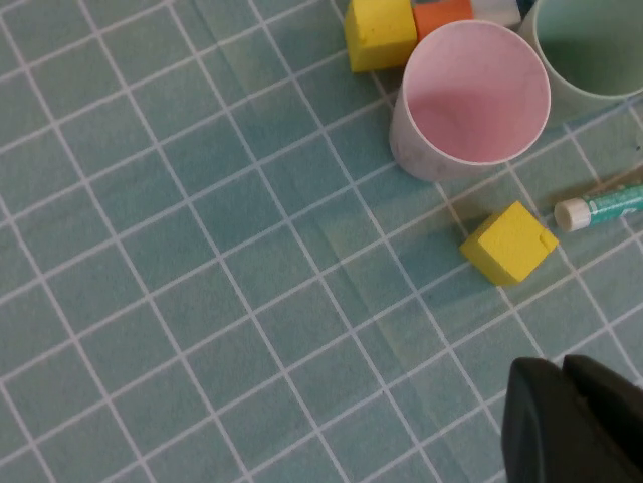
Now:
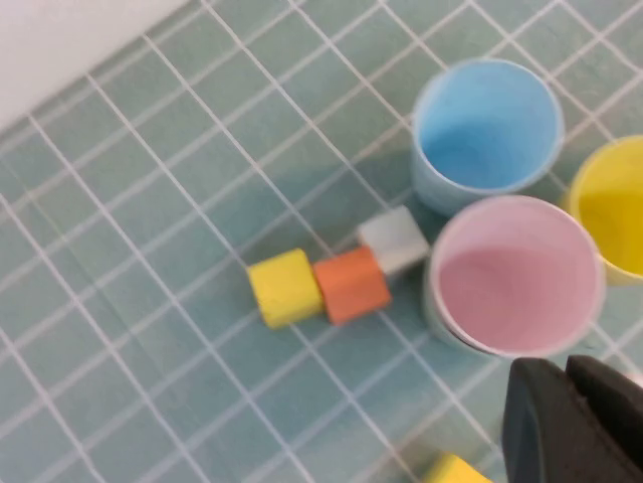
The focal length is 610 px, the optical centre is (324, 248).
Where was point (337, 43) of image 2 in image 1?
out of view
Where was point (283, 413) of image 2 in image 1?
[352, 150]
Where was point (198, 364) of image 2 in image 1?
[278, 89]
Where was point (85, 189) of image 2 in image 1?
out of view
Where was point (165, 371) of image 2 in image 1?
[246, 89]
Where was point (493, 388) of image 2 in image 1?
[548, 168]
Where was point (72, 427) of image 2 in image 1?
[150, 119]
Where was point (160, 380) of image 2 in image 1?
[240, 96]
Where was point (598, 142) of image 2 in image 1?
out of view
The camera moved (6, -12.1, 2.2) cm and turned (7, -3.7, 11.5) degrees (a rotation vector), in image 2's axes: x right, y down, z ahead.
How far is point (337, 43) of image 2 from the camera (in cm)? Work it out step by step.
Match in image 1: out of view, so can't triangulate
Estimated depth ≈ 44.6 cm
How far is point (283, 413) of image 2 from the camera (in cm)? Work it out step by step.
Match in image 1: (352, 150)
Lens distortion: small
Without the rotation = (352, 150) rotated by (-7, 3.7, -11.5) degrees = (378, 217)
Parallax in y = 217 − 413 = -196 px
Pixels from centre = 217 − 248 = -31 px
Depth = (focal length × move down − pixels from centre × move ahead) / parallax = (610 × (-12.1) − (-31) × 2.2) / (-196) = (-7381 − (-68.2)) / (-196) = -7312.8 / (-196) = 37.3 cm
